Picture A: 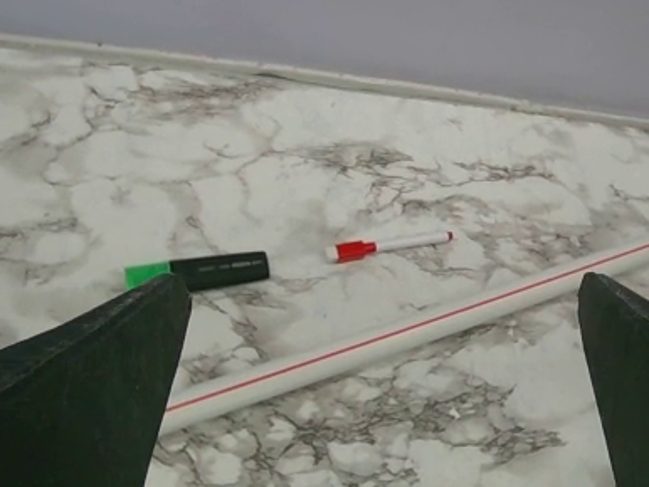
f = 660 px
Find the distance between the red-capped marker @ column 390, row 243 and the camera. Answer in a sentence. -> The red-capped marker @ column 390, row 243 sits about 55.6 centimeters away.
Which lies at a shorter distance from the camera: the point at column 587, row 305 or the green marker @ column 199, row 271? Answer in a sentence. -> It looks like the point at column 587, row 305 is nearer.
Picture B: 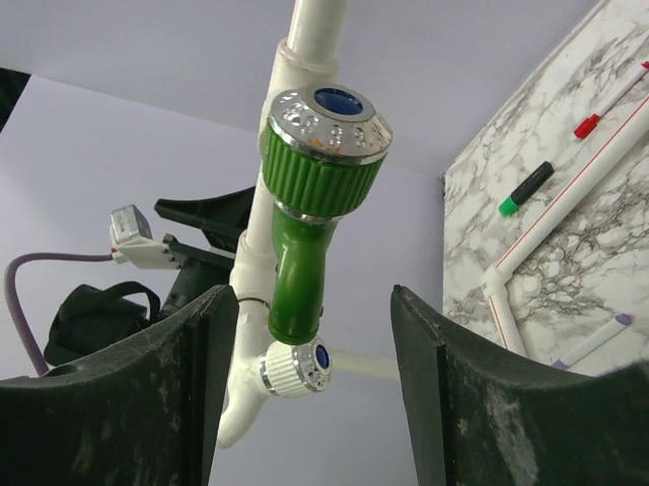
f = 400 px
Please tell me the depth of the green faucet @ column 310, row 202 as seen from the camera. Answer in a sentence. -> It's about 11.9 centimeters away.
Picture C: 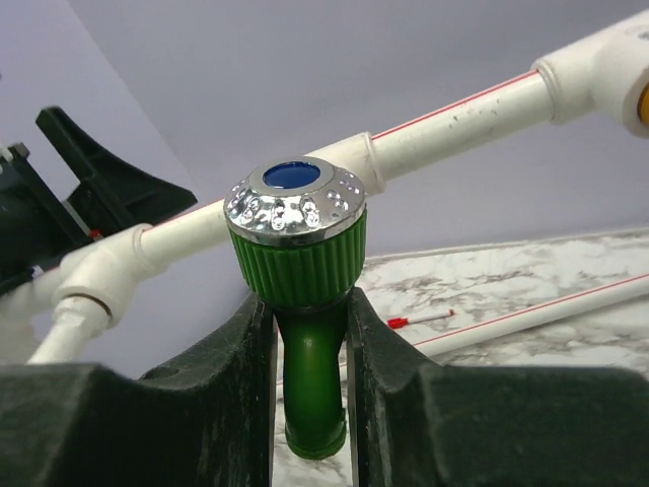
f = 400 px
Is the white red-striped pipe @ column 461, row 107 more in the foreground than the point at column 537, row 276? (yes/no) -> Yes
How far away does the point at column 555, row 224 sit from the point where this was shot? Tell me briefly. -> About 64.9 centimeters from the camera.
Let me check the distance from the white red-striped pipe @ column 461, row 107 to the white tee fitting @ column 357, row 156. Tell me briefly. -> Straight line: 5.6 centimeters.
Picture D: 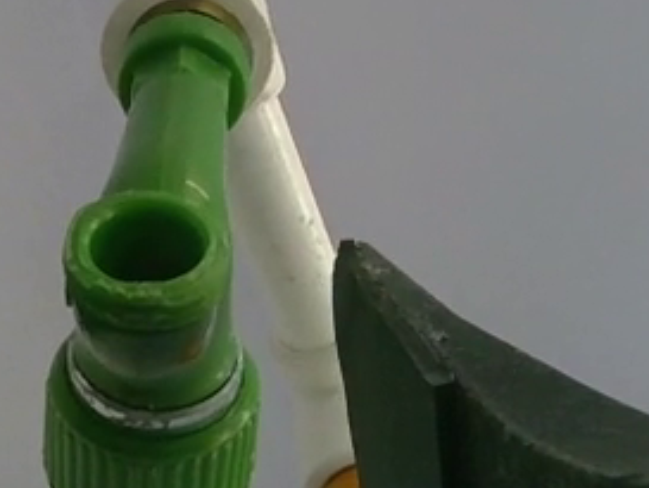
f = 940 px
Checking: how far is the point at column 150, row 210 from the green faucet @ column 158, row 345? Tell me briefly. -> Straight line: 1.7 centimeters.
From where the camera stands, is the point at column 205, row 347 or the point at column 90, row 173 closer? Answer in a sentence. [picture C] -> That's the point at column 205, row 347.
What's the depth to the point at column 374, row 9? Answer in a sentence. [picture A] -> The depth is 56.7 centimeters.
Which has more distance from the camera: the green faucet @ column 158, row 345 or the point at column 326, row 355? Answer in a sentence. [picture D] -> I'd go with the point at column 326, row 355.
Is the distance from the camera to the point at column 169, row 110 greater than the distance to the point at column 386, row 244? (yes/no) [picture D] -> No
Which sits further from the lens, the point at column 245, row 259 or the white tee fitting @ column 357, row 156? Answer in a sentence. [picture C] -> The white tee fitting @ column 357, row 156 sits farther back.
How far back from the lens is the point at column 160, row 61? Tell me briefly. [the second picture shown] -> Roughly 75.2 centimeters from the viewpoint.
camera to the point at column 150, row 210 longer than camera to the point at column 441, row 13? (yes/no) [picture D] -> No
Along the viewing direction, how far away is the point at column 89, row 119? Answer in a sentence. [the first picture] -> The point at column 89, row 119 sits about 57.8 centimeters away.
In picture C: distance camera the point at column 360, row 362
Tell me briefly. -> Maybe 8.3 centimeters.
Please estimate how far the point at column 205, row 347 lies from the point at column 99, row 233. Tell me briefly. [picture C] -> 23.3 centimeters
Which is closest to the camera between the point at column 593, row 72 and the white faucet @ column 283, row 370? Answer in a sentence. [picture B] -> The white faucet @ column 283, row 370 is closest.
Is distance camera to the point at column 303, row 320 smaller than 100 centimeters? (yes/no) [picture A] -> Yes
